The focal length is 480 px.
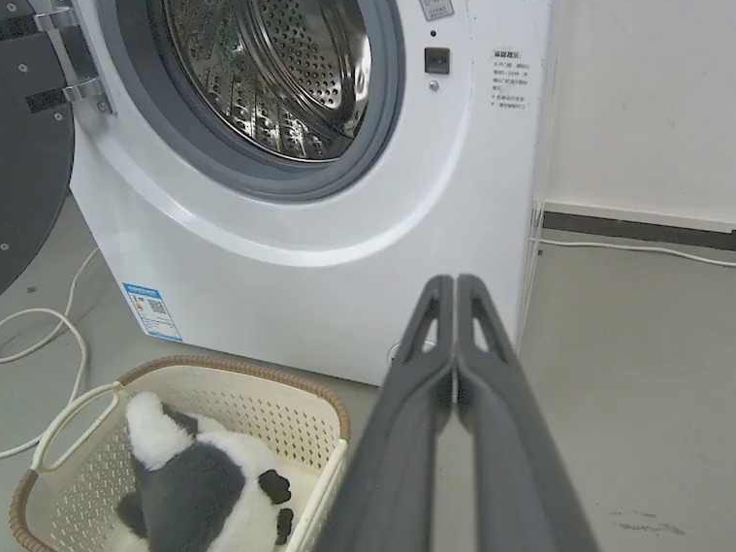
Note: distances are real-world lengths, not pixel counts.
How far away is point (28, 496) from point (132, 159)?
1.250 ft

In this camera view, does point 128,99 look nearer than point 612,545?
No

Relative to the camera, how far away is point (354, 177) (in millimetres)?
516

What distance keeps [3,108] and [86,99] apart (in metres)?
0.094

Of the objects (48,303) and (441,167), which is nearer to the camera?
(441,167)

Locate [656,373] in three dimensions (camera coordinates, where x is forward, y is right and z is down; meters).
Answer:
(0.685, 0.448, 0.153)

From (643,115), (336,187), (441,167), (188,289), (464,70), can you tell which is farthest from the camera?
(643,115)

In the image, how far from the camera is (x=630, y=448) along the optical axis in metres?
0.597

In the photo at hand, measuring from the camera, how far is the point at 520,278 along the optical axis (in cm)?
48.7

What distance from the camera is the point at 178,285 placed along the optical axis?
28.51 inches

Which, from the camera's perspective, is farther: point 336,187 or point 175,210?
point 175,210

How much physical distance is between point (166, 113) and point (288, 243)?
20.1 centimetres

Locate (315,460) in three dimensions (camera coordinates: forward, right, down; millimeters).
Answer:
(615, -63, 229)

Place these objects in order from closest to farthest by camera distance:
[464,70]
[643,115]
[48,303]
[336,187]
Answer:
1. [464,70]
2. [336,187]
3. [643,115]
4. [48,303]

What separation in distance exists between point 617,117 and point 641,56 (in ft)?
0.369

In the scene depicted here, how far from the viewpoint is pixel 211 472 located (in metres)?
0.517

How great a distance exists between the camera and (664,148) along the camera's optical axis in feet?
2.675

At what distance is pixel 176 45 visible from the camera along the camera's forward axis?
597mm

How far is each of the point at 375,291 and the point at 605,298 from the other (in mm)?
498

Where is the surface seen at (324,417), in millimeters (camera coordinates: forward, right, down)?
(563, -48, 162)

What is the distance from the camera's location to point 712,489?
21.05 inches

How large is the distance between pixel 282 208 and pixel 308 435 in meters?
0.275

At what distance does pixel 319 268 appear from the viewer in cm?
59.2
